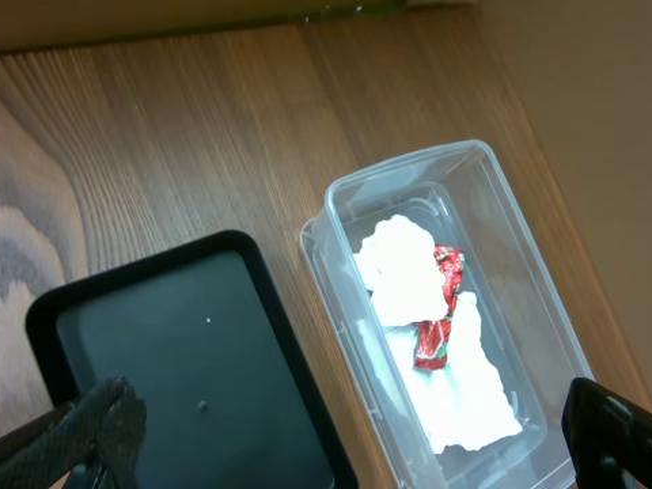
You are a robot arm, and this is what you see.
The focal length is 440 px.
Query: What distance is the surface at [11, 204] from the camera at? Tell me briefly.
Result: Looks like 39.4 cm.
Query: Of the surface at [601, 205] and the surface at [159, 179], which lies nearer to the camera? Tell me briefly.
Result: Pretty sure it's the surface at [159, 179].
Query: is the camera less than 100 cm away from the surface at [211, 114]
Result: Yep
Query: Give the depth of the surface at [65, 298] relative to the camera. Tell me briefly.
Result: 37.3 cm or so.
